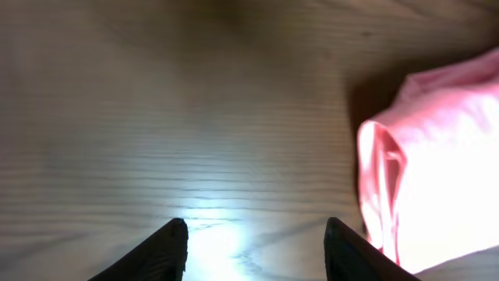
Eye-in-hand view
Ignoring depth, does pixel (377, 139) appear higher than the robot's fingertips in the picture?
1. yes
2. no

1. yes

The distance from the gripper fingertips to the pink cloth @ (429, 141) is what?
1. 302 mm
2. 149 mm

2. 149 mm

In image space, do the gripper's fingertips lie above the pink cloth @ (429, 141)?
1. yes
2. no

2. no

